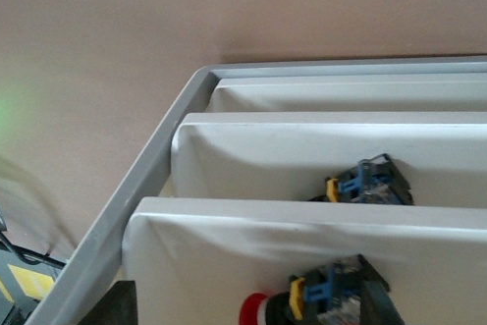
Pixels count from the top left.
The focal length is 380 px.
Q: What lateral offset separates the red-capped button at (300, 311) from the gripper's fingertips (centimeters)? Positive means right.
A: 2.4
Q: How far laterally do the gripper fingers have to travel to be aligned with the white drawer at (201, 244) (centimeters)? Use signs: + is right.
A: -2.7
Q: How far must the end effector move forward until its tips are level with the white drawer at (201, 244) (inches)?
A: 1.3
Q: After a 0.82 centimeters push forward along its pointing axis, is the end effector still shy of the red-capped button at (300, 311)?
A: Yes.
